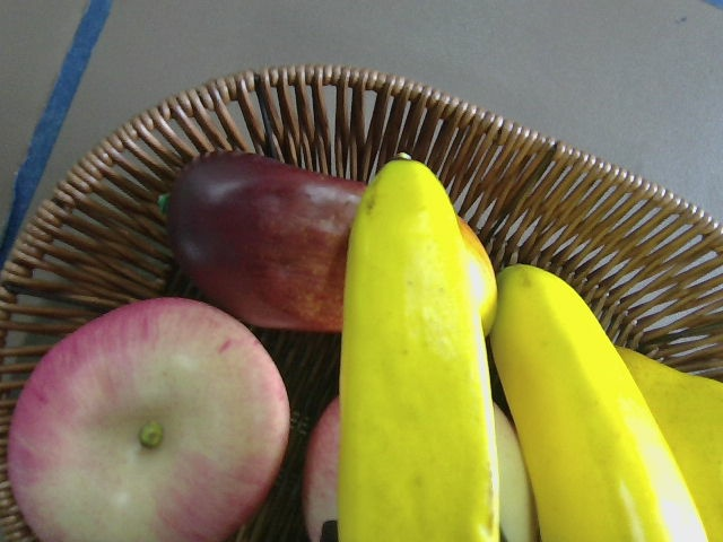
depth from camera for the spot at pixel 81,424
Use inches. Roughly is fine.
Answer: Approx. 6 in.
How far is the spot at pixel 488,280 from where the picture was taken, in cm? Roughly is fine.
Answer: Approx. 18 cm.
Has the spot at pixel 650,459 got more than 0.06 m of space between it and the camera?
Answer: Yes.
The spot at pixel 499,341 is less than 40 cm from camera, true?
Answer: Yes.
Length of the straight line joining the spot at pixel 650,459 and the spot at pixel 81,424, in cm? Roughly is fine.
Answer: Approx. 15 cm.
